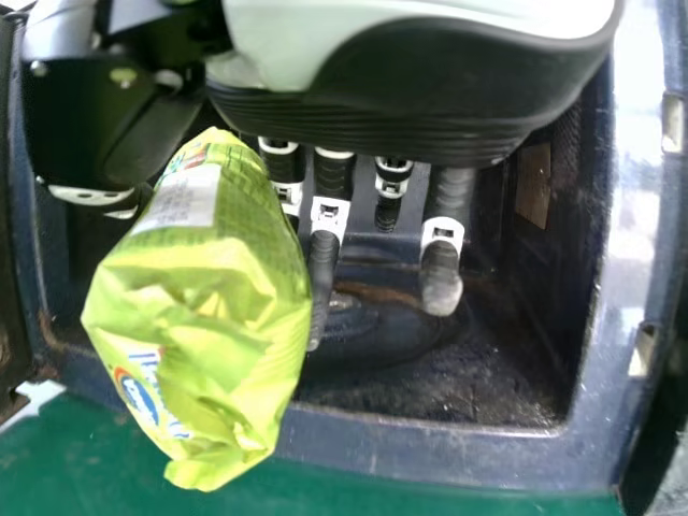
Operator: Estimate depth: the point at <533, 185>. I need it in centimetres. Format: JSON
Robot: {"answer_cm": 26}
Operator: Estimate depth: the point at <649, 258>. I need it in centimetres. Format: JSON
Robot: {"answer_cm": 13}
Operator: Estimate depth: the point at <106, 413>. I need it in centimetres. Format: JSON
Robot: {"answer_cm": 19}
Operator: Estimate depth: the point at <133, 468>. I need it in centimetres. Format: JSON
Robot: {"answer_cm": 16}
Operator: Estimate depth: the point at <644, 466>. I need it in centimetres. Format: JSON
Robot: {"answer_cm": 12}
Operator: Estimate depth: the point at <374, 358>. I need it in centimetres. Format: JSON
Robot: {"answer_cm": 22}
